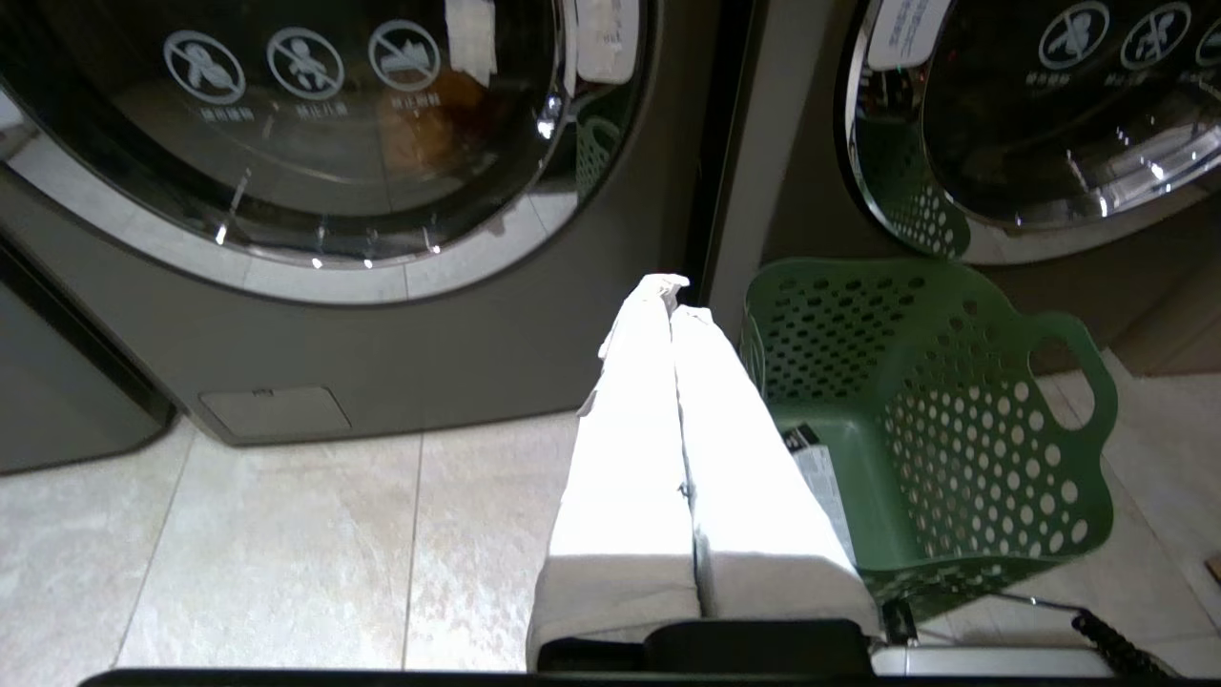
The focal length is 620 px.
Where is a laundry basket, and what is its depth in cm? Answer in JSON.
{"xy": [888, 342], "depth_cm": 82.9}
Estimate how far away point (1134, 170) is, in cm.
64.9
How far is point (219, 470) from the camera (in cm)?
88.2
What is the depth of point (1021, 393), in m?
0.659
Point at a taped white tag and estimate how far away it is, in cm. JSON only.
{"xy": [608, 27], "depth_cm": 49.9}
